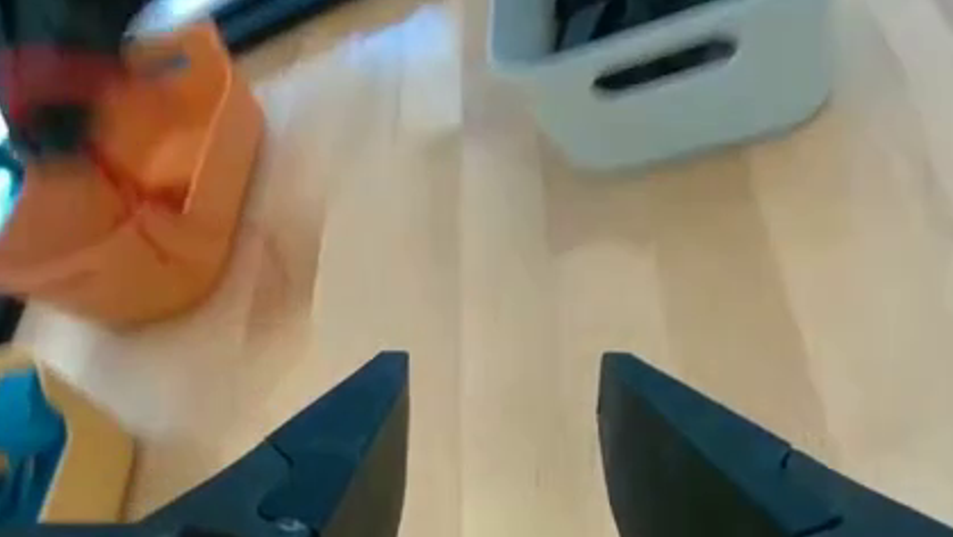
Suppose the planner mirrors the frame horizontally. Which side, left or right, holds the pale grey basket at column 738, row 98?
Left
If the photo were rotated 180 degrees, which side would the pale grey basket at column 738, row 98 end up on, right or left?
Left
